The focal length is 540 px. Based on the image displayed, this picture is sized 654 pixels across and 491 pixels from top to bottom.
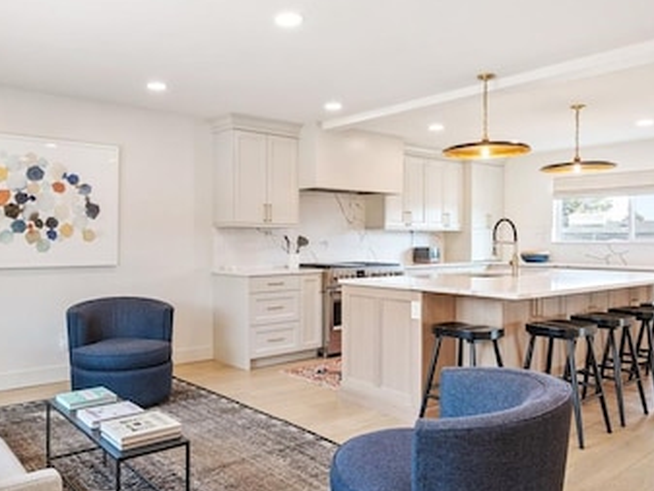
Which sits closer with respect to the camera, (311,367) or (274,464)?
(274,464)

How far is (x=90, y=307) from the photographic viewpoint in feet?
13.2

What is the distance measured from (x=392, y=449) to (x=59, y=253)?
3.46 meters

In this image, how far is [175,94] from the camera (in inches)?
174

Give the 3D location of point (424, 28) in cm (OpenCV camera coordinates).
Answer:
(53, -125, 321)

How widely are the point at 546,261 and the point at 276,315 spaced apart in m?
4.23

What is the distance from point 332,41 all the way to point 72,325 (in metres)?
2.69

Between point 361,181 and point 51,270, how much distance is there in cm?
341

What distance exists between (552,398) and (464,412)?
0.40m

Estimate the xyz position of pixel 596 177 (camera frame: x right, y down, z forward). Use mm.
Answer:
(3353, -867, 7430)

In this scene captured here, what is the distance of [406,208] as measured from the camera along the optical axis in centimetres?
713

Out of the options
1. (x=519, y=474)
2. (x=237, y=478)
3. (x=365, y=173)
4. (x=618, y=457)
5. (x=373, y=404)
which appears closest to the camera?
(x=519, y=474)

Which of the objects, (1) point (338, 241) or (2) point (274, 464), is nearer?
(2) point (274, 464)

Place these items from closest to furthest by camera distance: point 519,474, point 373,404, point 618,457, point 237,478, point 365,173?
point 519,474 → point 237,478 → point 618,457 → point 373,404 → point 365,173

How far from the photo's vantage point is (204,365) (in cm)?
514

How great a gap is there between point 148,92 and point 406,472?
3631mm

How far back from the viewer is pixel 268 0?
274 cm

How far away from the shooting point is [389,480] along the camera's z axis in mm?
1808

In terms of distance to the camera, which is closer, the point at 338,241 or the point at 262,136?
the point at 262,136

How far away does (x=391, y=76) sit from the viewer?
416 centimetres

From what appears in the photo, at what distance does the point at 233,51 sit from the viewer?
3440 millimetres

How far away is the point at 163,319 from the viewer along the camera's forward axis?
415 centimetres

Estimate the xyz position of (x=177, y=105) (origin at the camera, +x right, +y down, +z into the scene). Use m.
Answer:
(-1.38, -1.28, 4.82)
